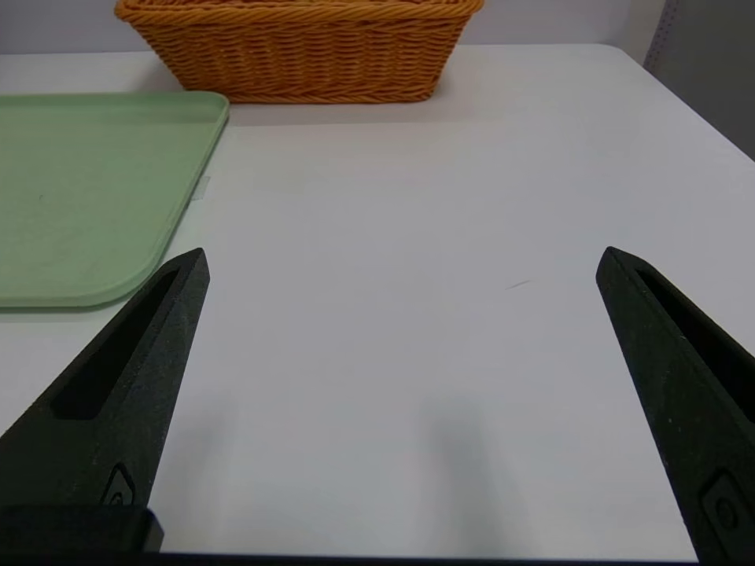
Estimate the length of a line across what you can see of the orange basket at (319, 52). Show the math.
Physical span ≈ 24.2 cm
Edge pixels: (155, 51), (451, 51)
Apparent span = 451 − 155 = 296 px
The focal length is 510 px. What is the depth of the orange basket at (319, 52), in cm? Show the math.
Depth = focal length × physical span / apparent span = 510 × 24.2 / 296 = 41.7 cm
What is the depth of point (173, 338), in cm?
10.0
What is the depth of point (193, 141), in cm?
40.0
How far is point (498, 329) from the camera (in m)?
0.249
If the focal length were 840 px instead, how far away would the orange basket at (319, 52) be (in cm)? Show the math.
Depth = focal length × physical span / apparent span = 840 × 24.2 / 296 = 68.7 cm
